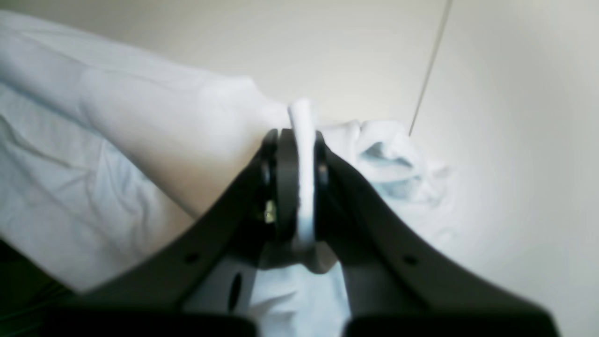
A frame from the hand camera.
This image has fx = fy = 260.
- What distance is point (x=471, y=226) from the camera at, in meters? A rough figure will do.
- about 0.21 meters
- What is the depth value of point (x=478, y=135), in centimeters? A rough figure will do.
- about 22 centimeters
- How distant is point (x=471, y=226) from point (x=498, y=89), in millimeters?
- about 124 millimeters
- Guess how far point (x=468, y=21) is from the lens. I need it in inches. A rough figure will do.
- about 9 inches
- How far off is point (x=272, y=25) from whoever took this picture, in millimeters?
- about 244 millimeters
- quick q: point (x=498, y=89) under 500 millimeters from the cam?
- yes
